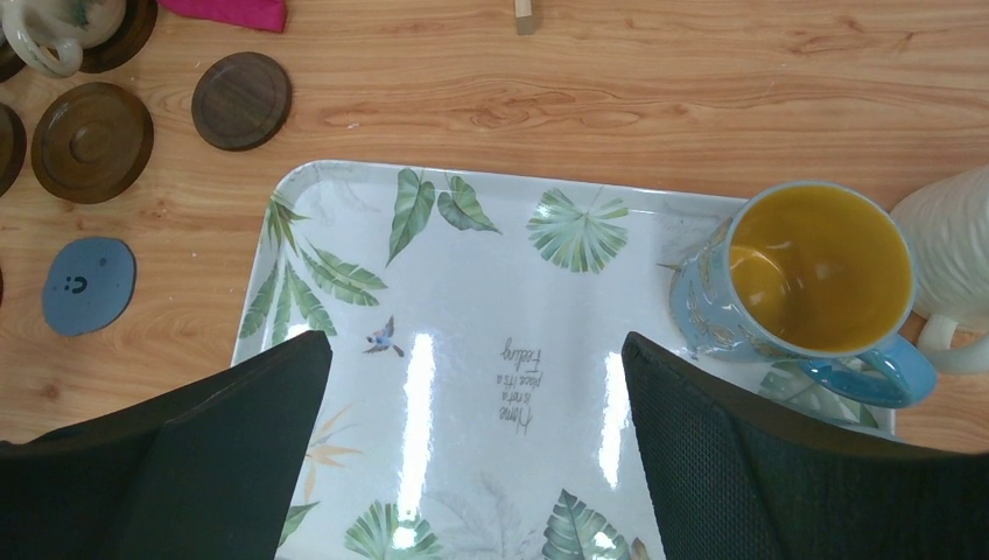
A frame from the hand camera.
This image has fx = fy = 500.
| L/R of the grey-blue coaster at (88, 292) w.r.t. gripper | left |
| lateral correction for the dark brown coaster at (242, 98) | left |
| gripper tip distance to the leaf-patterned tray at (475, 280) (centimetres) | 22.1 |
